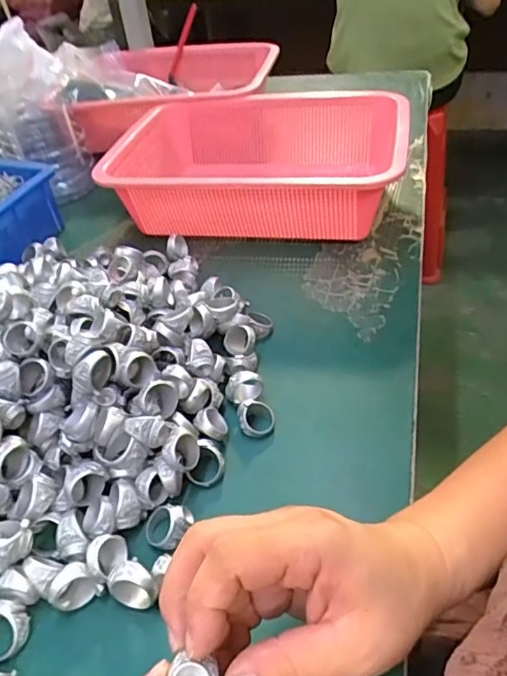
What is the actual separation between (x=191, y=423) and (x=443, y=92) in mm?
1318

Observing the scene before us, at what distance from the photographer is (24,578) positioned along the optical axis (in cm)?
30.0

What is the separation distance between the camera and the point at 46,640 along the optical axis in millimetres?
293

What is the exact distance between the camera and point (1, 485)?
1.105 ft

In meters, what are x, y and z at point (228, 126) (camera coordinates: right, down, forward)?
(-0.030, -0.255, 0.649)

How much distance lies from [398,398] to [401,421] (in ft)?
0.068

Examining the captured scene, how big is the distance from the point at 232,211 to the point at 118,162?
14.2cm

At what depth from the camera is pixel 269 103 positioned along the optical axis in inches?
24.81

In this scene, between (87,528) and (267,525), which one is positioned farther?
(87,528)

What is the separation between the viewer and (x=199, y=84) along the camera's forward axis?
90.1 cm

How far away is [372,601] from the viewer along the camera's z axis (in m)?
0.213

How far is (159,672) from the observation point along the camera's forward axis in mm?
204

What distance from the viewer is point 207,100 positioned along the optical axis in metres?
0.631

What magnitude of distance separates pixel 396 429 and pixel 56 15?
6.124 ft

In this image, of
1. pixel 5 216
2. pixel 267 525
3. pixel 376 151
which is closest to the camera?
pixel 267 525

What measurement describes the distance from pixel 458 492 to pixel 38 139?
1.956 feet

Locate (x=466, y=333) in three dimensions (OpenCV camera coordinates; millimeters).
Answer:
(566, -12, 1433)

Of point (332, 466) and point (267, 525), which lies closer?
point (267, 525)

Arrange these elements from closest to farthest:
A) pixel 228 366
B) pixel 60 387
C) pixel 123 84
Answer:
pixel 60 387, pixel 228 366, pixel 123 84

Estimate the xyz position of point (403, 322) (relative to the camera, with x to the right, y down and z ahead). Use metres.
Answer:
(0.124, -0.012, 0.449)

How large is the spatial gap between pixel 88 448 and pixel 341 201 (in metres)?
0.293

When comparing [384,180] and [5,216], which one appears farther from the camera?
[5,216]

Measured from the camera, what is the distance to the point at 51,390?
1.176ft
